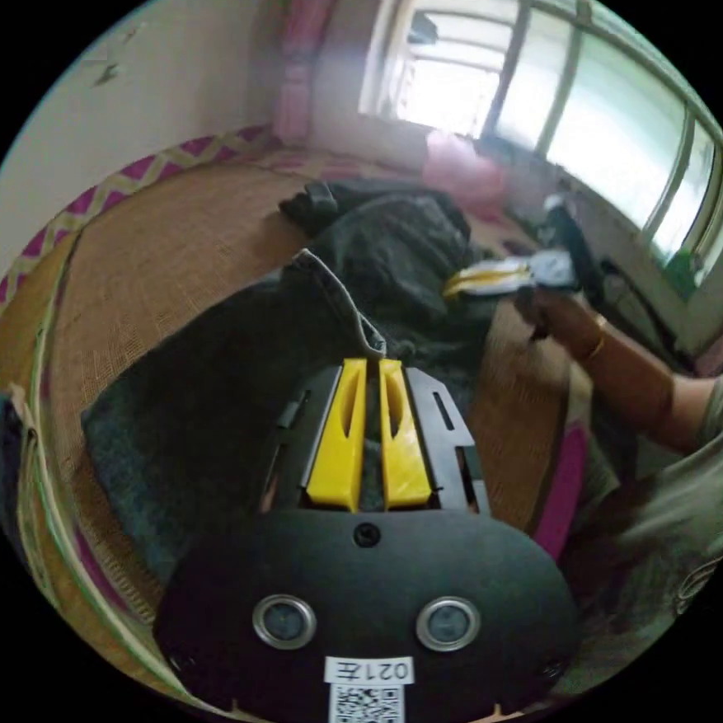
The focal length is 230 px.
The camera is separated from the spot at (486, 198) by 78.4 cm.
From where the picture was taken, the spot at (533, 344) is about 37.2 cm away.
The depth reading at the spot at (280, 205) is 51.0 cm.
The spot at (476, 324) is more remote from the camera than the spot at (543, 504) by 13.2 cm.
